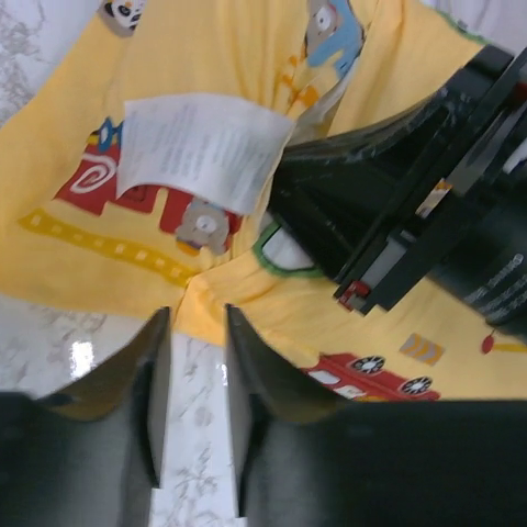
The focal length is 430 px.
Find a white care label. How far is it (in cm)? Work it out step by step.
Location: (206, 145)
Edge pixels: (122, 137), (277, 162)
Apparent size = √((277 - 122)² + (162 - 137)²) = 157 px
Real size ≈ 7.2 cm
Depth = focal length · real size / apparent size = 430 · 7.2 / 157 = 19.7 cm
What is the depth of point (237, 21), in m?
0.19
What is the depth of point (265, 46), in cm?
19.2
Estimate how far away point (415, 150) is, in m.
0.15
